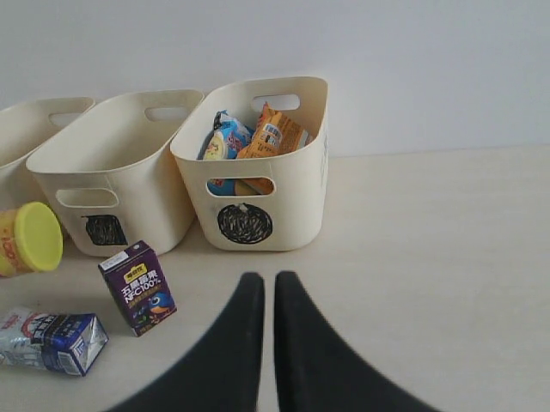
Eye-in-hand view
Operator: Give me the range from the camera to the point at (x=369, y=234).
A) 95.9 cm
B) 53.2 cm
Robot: B
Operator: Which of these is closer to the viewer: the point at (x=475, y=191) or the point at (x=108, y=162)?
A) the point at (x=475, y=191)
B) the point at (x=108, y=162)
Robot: A
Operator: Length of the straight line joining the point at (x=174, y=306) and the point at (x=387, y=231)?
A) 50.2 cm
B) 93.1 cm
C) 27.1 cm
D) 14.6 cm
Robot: C
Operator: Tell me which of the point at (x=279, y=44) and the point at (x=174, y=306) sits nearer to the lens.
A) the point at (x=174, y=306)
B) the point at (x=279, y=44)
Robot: A
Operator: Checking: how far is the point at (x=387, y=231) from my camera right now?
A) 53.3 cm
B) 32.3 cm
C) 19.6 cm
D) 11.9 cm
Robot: A
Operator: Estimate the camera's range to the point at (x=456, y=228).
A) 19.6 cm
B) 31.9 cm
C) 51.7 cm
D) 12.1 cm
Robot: C
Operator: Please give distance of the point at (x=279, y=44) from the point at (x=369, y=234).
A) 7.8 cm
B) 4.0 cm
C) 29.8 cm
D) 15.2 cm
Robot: C
